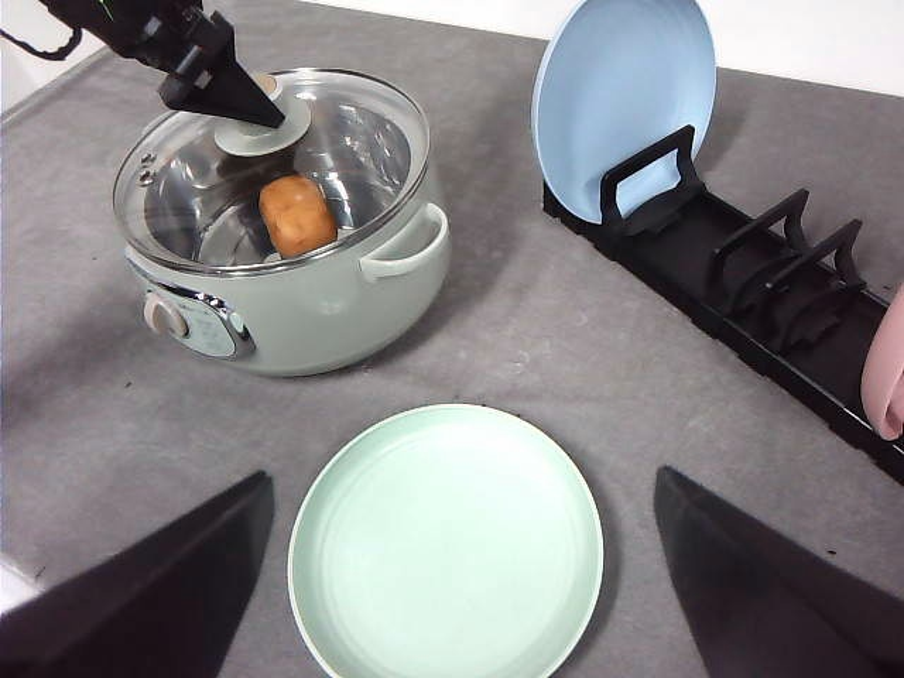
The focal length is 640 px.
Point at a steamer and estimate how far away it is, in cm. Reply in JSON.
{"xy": [324, 304], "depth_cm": 44.5}
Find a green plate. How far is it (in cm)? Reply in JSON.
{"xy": [445, 543], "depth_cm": 42.7}
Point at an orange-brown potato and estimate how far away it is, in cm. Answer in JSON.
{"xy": [295, 213], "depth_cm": 50.7}
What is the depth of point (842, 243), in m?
0.481
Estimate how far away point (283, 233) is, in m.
0.506
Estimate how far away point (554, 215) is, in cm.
62.1
